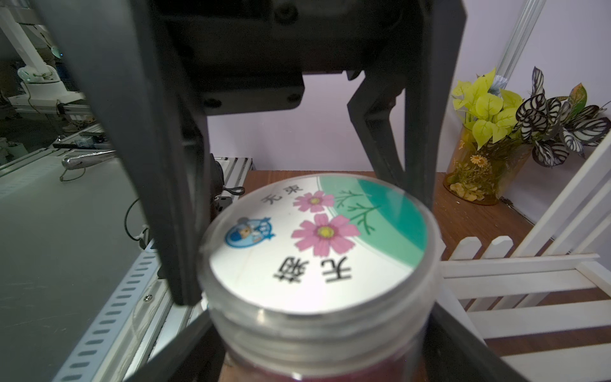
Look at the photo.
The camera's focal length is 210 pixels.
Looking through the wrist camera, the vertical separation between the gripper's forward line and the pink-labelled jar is 44 millimeters up.
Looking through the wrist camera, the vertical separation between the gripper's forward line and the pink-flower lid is 45 millimeters up.
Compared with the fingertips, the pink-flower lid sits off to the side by 3 millimeters left.
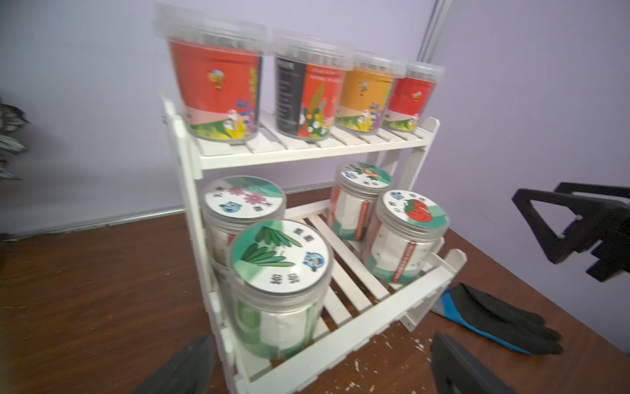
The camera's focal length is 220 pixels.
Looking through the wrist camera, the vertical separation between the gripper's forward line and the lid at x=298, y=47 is 115 millimeters up.
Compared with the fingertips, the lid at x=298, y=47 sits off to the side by 12 millimeters left.
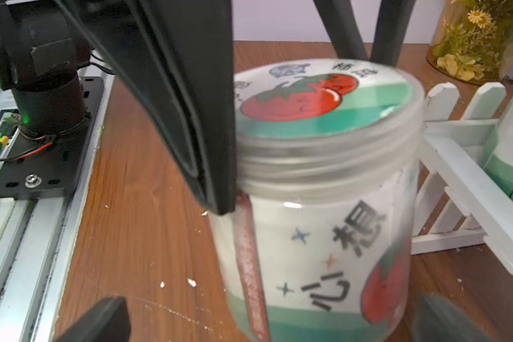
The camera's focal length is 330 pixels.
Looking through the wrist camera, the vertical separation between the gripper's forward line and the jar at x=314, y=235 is 16 millimeters up.
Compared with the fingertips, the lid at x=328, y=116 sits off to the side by 15 millimeters right.
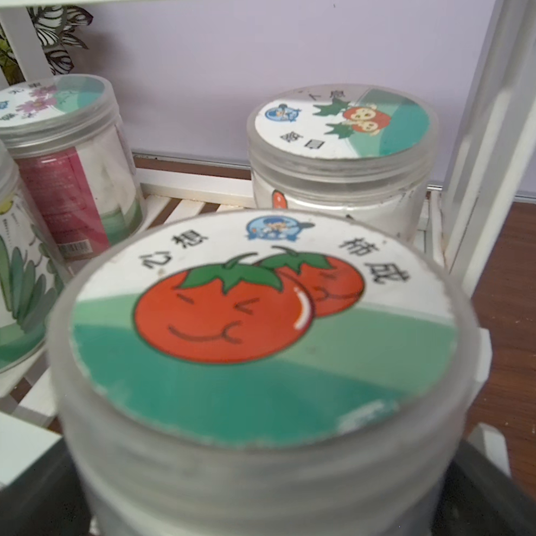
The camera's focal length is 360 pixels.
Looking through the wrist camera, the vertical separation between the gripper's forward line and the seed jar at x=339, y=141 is 52 millimeters up.
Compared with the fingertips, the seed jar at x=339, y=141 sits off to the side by 35 millimeters right.
